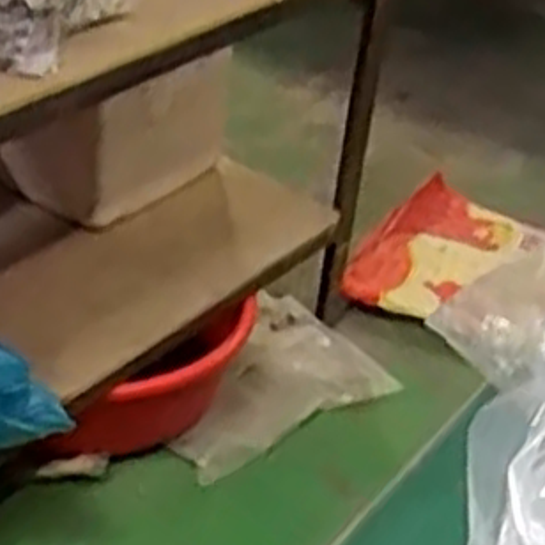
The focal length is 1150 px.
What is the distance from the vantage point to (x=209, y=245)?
5.118ft

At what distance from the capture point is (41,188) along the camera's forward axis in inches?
62.76

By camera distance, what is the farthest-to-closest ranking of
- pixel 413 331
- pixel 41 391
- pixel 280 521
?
pixel 413 331
pixel 280 521
pixel 41 391

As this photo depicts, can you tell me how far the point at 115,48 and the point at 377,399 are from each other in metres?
0.710

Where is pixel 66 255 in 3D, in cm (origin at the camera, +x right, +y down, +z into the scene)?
(-27.4, -2.3, 150.9)

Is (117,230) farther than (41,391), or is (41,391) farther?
(117,230)

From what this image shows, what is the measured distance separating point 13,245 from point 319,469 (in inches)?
19.95

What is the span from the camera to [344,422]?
1.575 metres

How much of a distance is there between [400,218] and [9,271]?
0.818 meters

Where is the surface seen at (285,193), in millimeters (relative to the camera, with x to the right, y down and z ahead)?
(18, -111, 1632)

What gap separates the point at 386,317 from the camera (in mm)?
1740

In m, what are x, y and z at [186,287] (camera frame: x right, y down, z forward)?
(-0.114, 0.020, 1.520)

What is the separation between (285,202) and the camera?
1614 mm

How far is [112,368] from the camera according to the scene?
1439 mm

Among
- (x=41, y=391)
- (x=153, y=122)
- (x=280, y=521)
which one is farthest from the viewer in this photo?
(x=153, y=122)

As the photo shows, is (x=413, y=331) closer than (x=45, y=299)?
No

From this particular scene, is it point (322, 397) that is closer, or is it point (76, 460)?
point (76, 460)

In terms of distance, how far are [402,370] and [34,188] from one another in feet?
1.912

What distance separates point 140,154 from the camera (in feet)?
4.989

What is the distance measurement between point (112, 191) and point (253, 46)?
886 millimetres

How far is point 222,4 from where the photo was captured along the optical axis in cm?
128.7

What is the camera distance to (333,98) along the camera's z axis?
7.194 feet

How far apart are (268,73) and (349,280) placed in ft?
2.323
